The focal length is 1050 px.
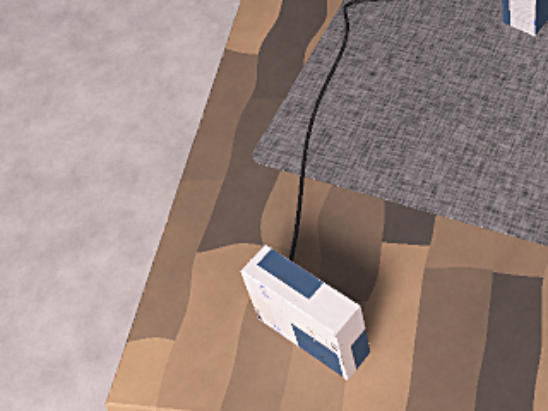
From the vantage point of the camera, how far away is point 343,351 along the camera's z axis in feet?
2.557

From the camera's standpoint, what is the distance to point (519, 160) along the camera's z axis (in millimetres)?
898

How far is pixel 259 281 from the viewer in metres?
0.789

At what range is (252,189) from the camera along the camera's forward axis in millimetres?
932

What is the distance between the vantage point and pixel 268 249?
31.65 inches
